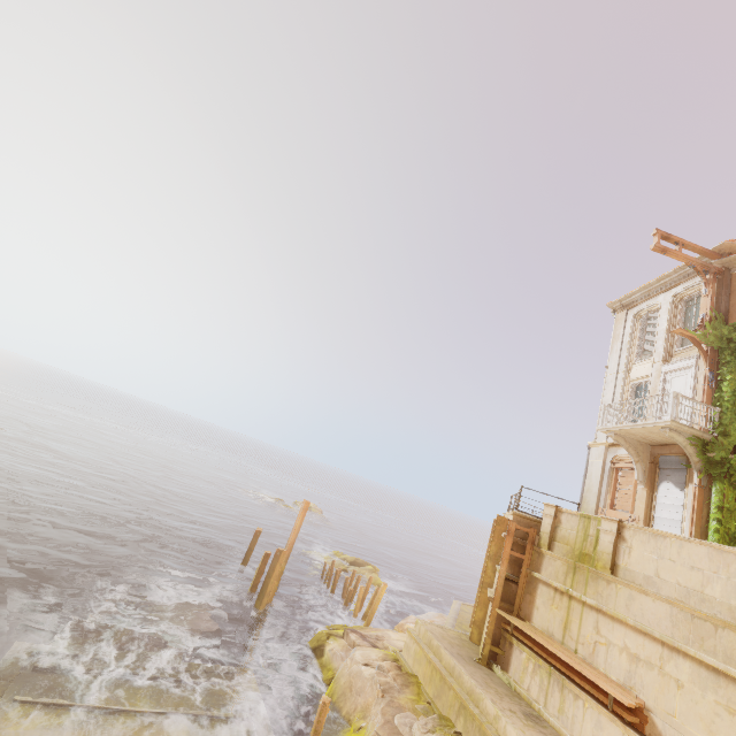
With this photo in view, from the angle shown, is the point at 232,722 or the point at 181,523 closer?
the point at 232,722

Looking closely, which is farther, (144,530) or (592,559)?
(144,530)

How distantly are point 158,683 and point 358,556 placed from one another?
32350 mm

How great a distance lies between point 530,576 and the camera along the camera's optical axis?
1280cm

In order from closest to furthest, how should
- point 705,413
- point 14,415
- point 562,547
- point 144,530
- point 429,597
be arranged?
1. point 562,547
2. point 705,413
3. point 144,530
4. point 429,597
5. point 14,415

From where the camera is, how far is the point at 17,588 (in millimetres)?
14188

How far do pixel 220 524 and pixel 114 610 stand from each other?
785 inches

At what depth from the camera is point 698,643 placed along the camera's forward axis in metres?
8.06

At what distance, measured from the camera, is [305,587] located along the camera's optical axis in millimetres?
25328

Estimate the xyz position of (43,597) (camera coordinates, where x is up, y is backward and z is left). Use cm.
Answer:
(-884, -1418, 1252)

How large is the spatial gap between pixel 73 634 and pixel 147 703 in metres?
4.14

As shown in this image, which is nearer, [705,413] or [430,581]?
[705,413]

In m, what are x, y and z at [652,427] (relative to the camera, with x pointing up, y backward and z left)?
(-2.24, -13.89, -10.74)

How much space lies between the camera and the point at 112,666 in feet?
35.6

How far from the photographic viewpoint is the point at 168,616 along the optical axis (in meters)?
15.0

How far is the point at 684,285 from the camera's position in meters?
17.2

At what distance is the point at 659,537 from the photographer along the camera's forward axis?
9.69 metres

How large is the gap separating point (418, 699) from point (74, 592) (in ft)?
46.6

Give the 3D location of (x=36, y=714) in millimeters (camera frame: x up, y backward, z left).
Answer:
(-7957, -8445, 7614)

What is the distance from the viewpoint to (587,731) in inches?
361

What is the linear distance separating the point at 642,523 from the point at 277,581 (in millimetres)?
16729

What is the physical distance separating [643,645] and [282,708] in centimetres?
1159

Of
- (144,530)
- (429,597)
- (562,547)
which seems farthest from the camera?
(429,597)
